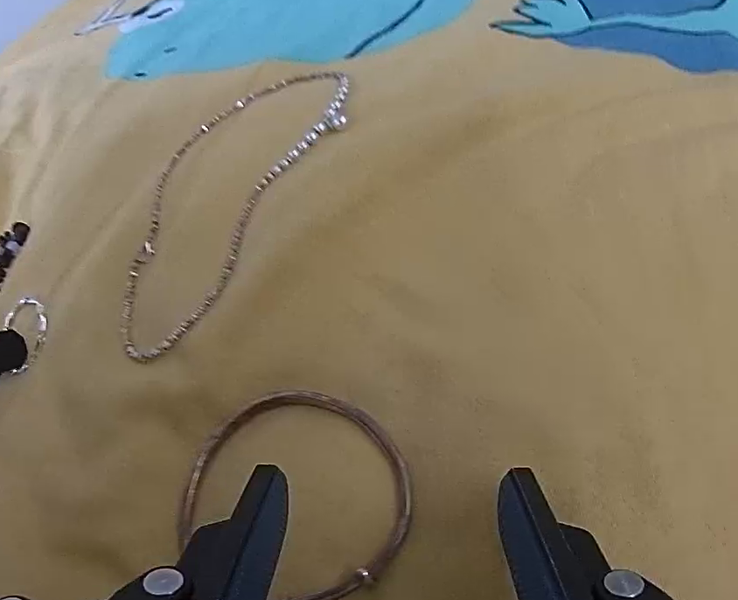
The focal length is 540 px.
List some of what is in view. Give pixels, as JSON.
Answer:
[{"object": "bronze bangle", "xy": [208, 452]}]

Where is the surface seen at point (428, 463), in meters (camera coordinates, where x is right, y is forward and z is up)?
(0.015, 0.136, -0.043)

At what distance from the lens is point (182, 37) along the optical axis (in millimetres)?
367

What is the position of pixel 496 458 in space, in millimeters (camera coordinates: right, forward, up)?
(33, 132, -41)

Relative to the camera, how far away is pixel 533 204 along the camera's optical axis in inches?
7.01

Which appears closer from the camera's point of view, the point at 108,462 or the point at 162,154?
the point at 108,462

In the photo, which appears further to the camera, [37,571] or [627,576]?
[37,571]

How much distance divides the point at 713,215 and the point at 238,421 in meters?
0.170

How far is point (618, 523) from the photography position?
4.43 inches

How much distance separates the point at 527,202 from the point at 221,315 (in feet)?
0.371

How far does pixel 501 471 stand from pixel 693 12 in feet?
0.951

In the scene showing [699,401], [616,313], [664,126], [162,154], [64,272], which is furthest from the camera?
[162,154]

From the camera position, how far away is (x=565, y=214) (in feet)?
0.565

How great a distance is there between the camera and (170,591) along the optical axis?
0.230ft

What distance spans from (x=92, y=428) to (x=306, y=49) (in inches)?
9.26

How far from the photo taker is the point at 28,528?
0.149 m

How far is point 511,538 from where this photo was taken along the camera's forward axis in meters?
0.097

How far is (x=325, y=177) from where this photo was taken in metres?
0.213
